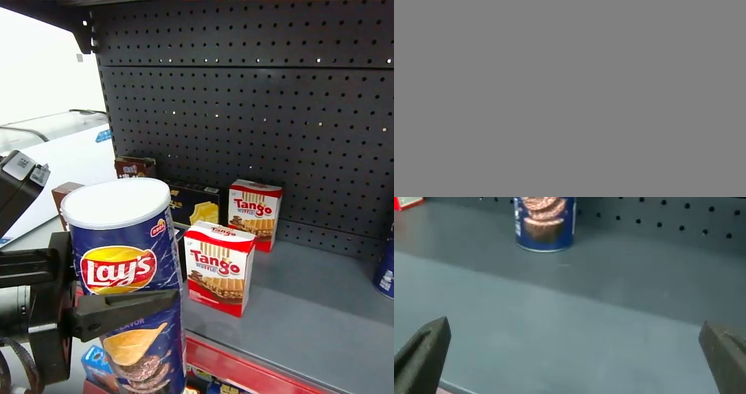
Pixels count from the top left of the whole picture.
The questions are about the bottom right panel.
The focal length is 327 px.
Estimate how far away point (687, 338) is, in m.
0.256
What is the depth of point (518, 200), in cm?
36.0
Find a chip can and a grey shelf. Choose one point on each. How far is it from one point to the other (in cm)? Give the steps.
Chip can: at (546, 205), depth: about 34.6 cm
Grey shelf: at (635, 369), depth: about 23.1 cm
Difference in the image plane: about 17.6 cm
Depth difference = 34.6 - 23.1 = 11.5 cm
Distance = sqrt(difference in the image plane^2 + depth difference^2) = sqrt(17.6^2 + 11.5^2) = 21.0 cm
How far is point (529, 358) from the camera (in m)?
0.237
